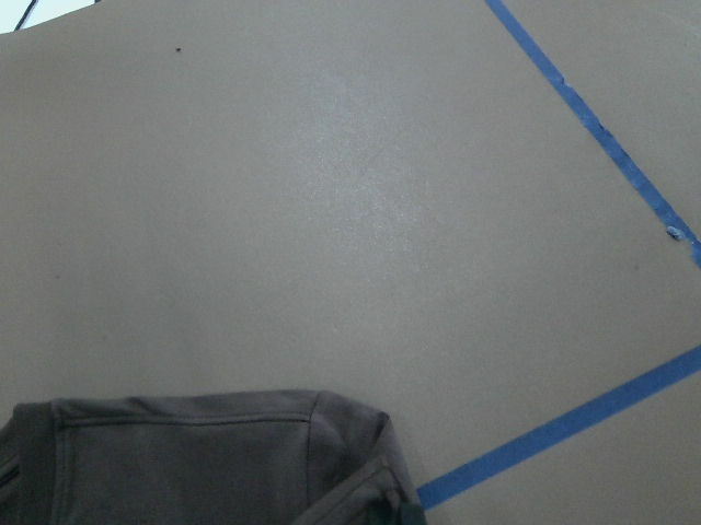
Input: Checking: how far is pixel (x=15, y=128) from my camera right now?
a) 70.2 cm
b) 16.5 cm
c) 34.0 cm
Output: c)
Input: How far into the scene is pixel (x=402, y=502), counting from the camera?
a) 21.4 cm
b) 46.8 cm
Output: a)
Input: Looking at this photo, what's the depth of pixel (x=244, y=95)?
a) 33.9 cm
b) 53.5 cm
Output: a)
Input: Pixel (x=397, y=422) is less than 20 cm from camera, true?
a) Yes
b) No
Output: b)
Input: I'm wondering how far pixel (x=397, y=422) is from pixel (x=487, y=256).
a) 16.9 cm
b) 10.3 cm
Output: b)
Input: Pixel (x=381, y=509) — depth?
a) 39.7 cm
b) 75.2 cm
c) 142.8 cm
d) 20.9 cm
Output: d)
